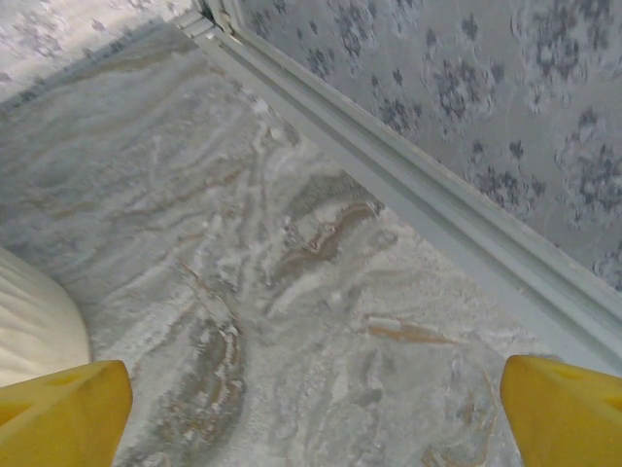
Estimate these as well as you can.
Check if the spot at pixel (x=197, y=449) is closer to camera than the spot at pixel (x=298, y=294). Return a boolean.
true
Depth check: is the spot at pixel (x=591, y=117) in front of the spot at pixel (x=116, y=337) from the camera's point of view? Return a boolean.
true
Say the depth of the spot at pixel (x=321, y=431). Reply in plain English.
20.3 centimeters from the camera.
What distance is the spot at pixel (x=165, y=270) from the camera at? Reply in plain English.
Looks like 27.0 centimeters.
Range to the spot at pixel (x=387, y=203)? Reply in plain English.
Depth: 27.2 centimeters.
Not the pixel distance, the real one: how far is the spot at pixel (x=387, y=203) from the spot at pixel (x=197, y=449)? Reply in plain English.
Estimated: 19.3 centimeters.
